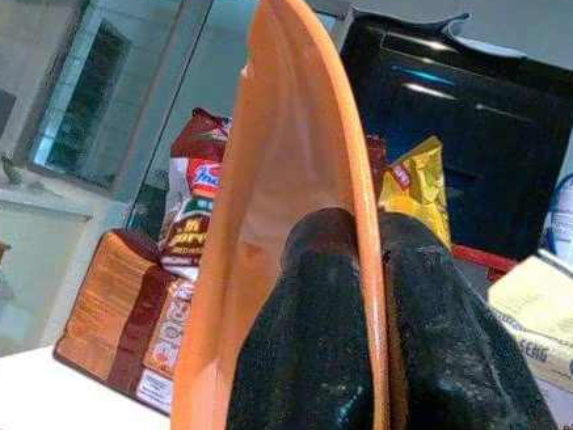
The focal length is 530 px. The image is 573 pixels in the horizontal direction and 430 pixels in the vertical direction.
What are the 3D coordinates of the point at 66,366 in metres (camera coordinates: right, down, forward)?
(-0.195, 0.134, 0.488)

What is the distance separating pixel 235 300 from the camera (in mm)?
204

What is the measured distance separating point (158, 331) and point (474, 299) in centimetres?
42.2

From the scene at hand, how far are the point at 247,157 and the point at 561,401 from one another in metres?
0.27

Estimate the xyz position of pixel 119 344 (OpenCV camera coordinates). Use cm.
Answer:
(-14.2, 11.0, 46.7)

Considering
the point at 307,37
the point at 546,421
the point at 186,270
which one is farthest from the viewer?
the point at 186,270

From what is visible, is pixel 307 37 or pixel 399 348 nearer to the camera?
pixel 399 348

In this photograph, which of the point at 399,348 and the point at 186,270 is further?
the point at 186,270

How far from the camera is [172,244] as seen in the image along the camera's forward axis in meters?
0.47

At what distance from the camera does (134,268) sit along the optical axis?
1.550ft

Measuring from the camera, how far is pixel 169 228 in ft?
1.60

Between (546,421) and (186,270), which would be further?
(186,270)

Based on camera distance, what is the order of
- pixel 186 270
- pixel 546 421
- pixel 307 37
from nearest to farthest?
pixel 546 421
pixel 307 37
pixel 186 270

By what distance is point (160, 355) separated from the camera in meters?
0.46

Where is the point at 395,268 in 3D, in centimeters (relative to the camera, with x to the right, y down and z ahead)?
(1.5, 0.7, 7.0)

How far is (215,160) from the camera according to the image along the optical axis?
47.1 cm

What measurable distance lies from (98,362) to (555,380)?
0.36 metres

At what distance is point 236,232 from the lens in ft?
0.68

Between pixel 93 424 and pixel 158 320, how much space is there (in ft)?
0.30

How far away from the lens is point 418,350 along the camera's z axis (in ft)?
0.20

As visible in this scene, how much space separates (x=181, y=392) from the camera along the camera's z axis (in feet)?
0.74

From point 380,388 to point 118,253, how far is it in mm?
449
